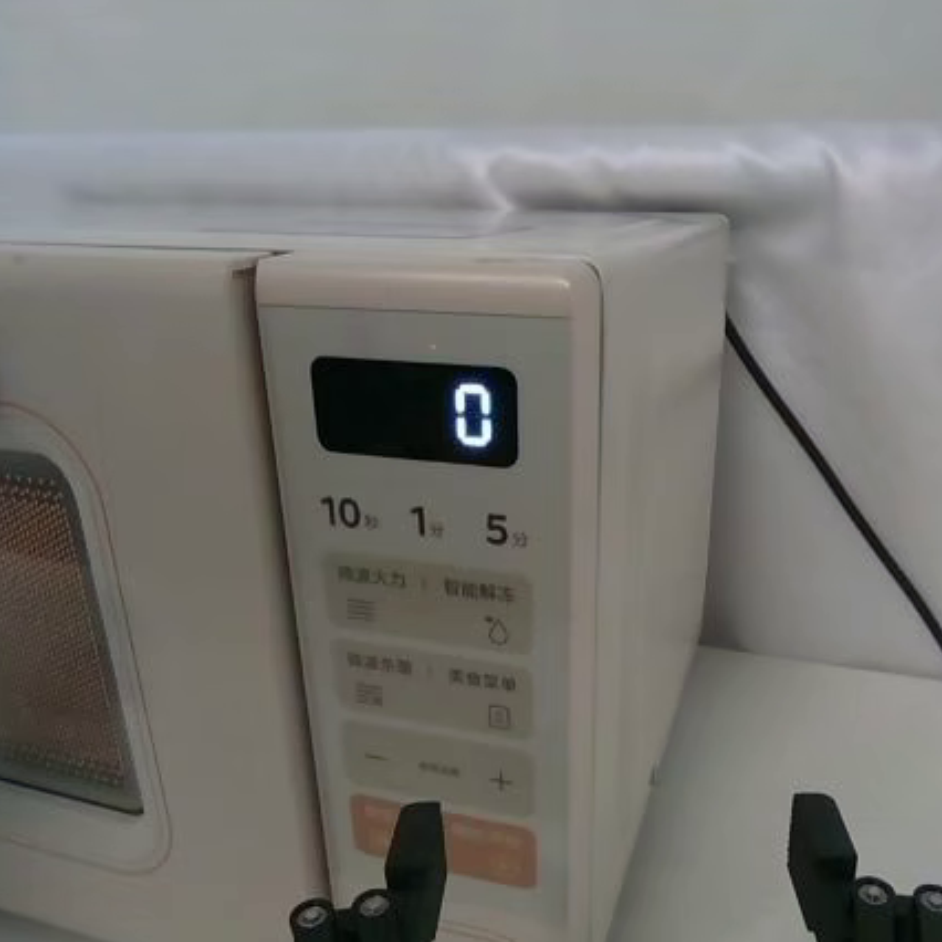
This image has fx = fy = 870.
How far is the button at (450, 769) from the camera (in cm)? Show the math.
Real span ≈ 5.8 cm
Edge pixels: (343, 748), (532, 786)
Apparent span = √((532 - 343)² + (786 - 748)²) = 193 px
Distance from the camera = focal length × real span / apparent span = 870 × 5.8 / 193 = 26.1 cm
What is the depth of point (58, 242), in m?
0.225
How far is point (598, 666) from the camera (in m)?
0.234
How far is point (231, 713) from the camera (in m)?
0.262
